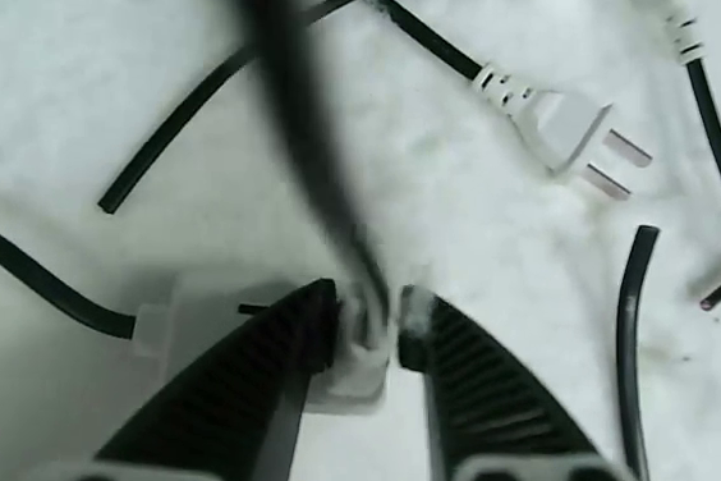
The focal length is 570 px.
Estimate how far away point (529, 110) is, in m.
0.159
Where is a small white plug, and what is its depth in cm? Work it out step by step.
Location: (564, 127)
Opposite edges: (545, 165), (572, 94)
Span in pixels = sqrt((572 - 545)^2 + (165 - 94)^2) = 76 px
Physical span: about 2.1 cm
Depth = focal length * physical span / span in pixels = 570 * 2.1 / 76 = 15.8 cm
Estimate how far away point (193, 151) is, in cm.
14.5
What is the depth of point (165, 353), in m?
0.134
